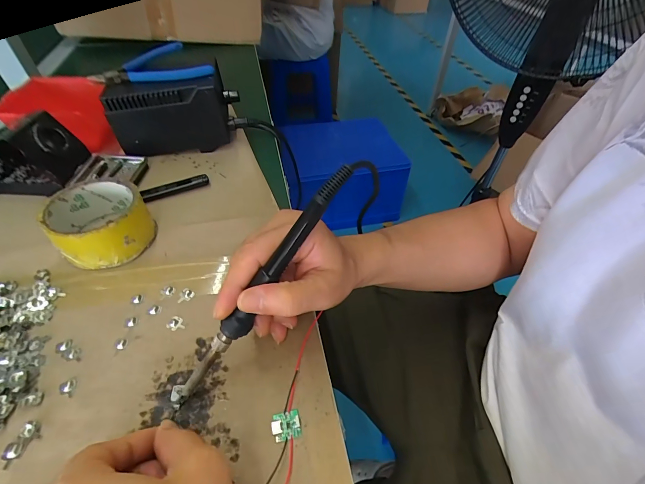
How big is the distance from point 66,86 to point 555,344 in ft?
2.240

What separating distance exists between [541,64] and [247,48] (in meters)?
0.624

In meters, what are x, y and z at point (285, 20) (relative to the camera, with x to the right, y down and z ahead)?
(-0.159, -0.963, 1.401)

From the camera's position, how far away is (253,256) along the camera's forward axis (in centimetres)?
22.3

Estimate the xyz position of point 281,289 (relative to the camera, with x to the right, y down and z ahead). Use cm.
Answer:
(-2.8, 3.2, 21.6)

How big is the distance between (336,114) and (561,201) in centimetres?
235.1

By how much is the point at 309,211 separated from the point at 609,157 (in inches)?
8.28

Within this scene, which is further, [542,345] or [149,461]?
[542,345]

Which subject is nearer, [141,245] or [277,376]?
[277,376]

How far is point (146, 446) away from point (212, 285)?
13.7 cm

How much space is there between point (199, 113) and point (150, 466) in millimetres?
380

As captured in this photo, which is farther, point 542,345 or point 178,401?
point 542,345

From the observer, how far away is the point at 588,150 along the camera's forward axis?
0.800ft

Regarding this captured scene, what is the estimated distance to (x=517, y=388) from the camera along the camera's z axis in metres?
0.305

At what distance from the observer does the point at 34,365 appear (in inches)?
9.76

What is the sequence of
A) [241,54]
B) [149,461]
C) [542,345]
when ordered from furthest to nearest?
[241,54], [542,345], [149,461]

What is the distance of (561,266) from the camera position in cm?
26.7

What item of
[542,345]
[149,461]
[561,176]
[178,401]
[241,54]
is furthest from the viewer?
[241,54]

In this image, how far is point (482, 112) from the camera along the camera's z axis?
6.297 ft

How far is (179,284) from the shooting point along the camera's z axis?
11.91 inches

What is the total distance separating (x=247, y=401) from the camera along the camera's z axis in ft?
0.781

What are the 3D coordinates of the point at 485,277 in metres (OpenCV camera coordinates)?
(0.185, 0.040, 0.365)

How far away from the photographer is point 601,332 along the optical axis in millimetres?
244
